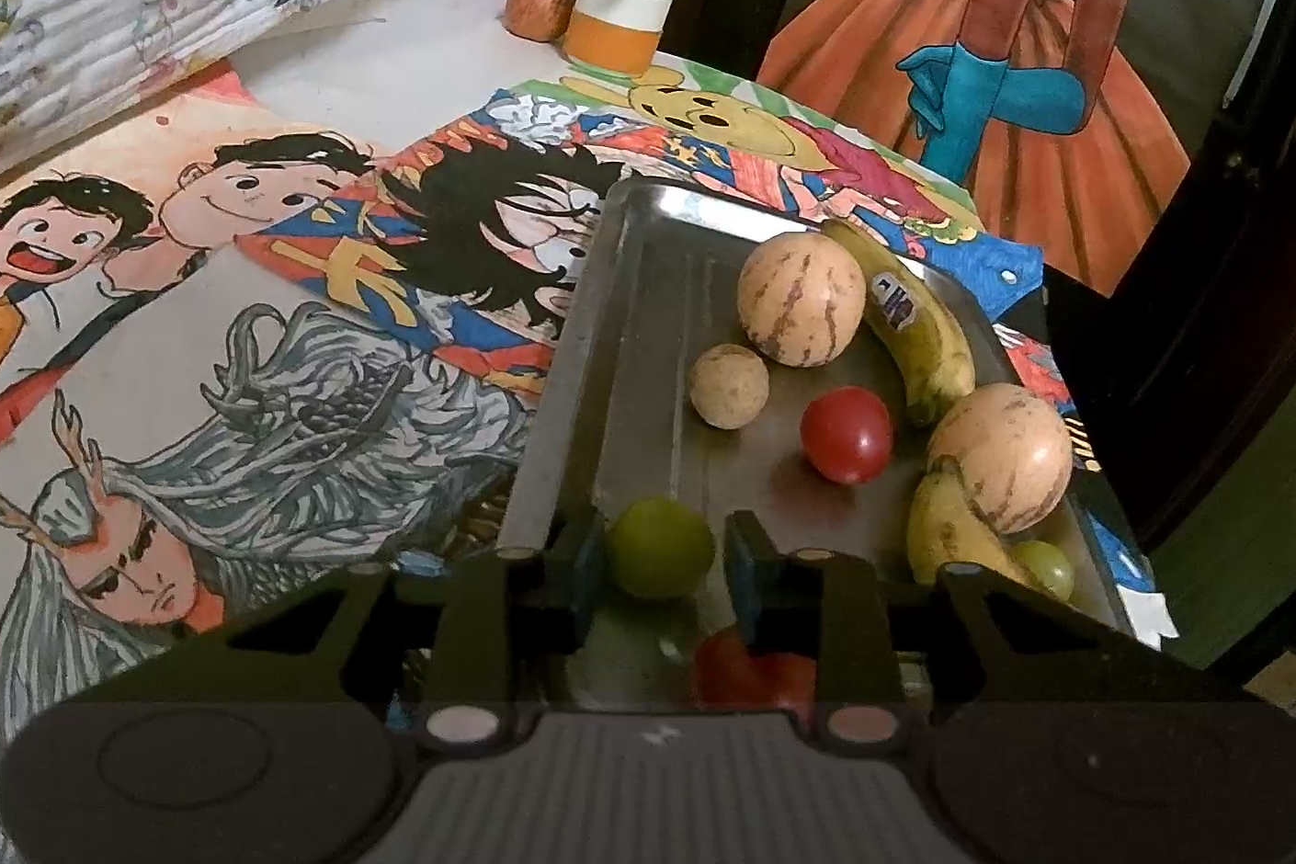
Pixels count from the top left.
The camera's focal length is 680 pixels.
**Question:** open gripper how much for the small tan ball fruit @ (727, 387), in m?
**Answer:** 0.03 meters.

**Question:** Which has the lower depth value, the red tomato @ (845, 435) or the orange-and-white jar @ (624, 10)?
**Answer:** The red tomato.

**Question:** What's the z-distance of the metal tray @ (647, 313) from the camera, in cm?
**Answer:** 27 centimeters.

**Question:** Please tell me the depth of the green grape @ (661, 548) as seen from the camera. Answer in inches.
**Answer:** 6 inches.

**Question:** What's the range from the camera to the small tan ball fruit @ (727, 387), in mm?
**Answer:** 220 millimeters.

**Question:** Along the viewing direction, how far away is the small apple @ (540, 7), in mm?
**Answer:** 549 millimeters.

